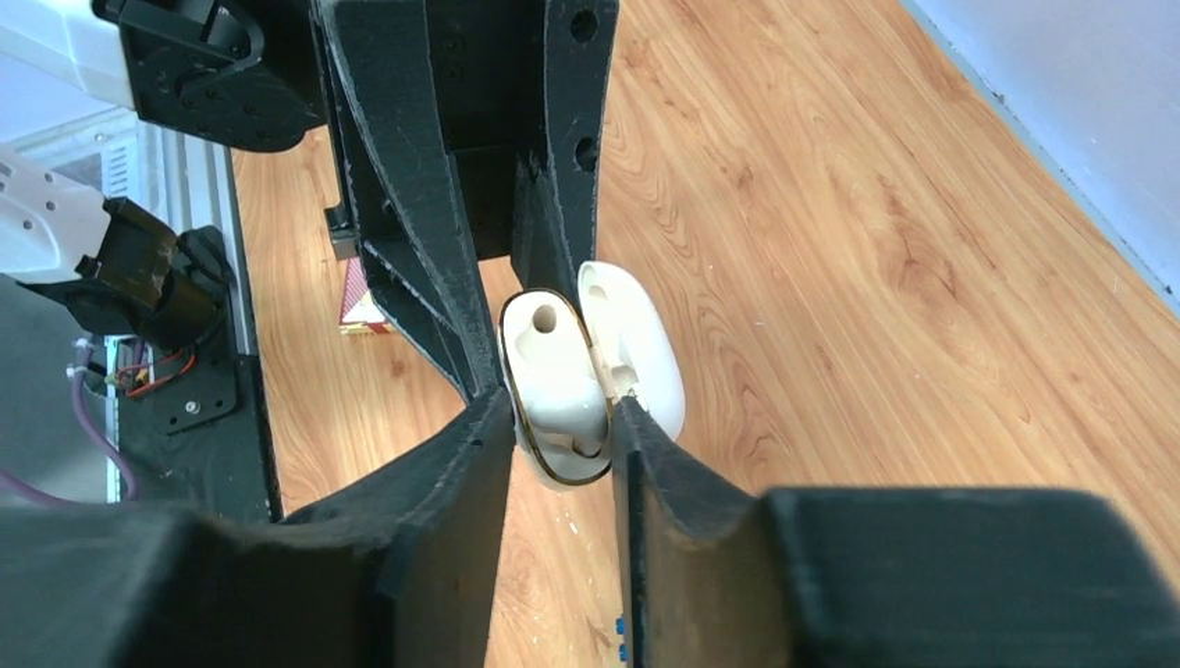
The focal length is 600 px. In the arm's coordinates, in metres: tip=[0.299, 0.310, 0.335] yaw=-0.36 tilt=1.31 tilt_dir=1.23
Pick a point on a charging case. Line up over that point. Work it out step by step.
Charging case: at (587, 361)
Where the gripper would land: (607, 536)
Error right in the picture ≈ 0.007 m (as if seen from straight overhead; perspective puts the point's pixel left of the landing spot)
Error up in the picture ≈ 0.011 m
Picture right, in the arm's axes = (cos(yaw), sin(yaw)) = (cos(-0.36), sin(-0.36)) = (0.936, -0.352)
Picture up, in the arm's axes = (-sin(yaw), cos(yaw)) = (0.352, 0.936)
Move = error right × picture right + error up × picture up = 0.007 × (0.936, -0.352) + 0.011 × (0.352, 0.936) = (0.010, 0.008) m
New position = tip + move = (0.299, 0.310) + (0.010, 0.008) = (0.309, 0.318) m
Length of the move = √(0.010² + 0.008²) = 0.013 m
Lined up before moving (within 0.02 m)? 0.013 < 0.02, so yes
